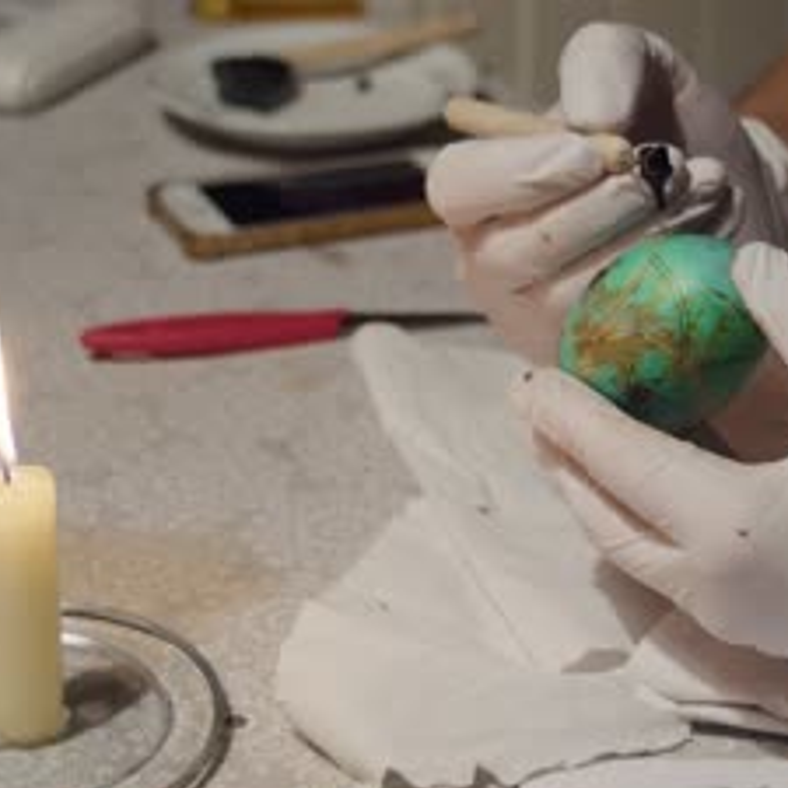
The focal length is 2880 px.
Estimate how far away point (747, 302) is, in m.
0.775
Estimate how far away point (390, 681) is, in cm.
79.3
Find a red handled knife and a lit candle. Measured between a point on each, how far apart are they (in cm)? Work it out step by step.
Red handled knife: pixel (232, 330), depth: about 97.9 cm
Lit candle: pixel (12, 569), depth: about 74.5 cm
Difference in the image plane: about 7.9 cm
Depth difference = 97.9 - 74.5 = 23.4 cm
Straight-line distance = sqrt(difference in the image plane^2 + depth difference^2) = sqrt(7.9^2 + 23.4^2) = 24.7 cm
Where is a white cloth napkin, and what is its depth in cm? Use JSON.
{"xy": [593, 639], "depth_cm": 81.7}
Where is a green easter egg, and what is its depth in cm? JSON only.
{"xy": [663, 330], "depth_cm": 77.2}
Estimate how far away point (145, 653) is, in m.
0.813
